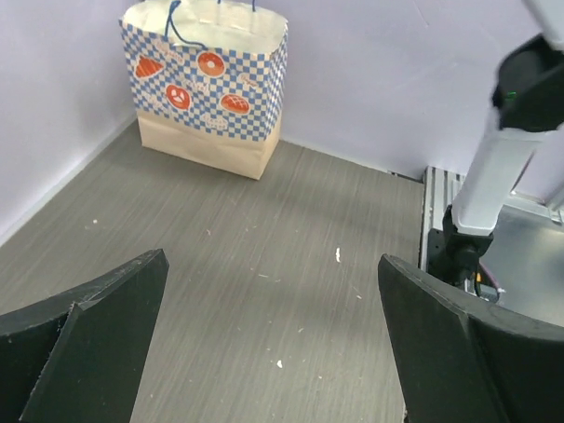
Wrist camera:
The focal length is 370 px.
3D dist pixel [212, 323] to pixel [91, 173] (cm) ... 42.0
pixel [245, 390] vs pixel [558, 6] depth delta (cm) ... 16.3
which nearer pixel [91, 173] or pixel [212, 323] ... pixel [212, 323]
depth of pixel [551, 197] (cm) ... 85.5
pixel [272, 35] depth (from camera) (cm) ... 75.5
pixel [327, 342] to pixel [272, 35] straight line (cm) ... 60.4
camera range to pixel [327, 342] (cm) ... 57.6
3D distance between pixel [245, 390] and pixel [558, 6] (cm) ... 57.0
